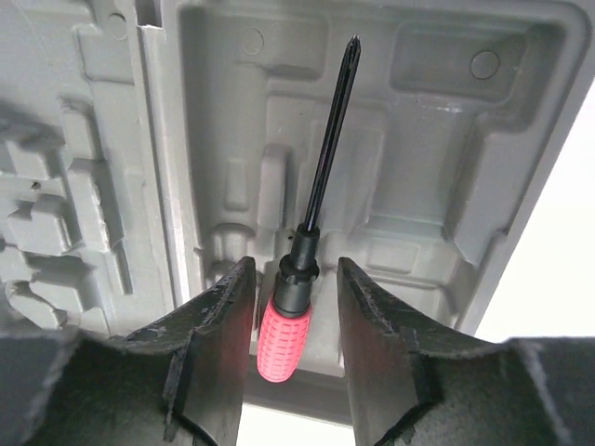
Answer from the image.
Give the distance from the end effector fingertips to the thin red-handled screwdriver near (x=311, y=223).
It measures 25 millimeters.
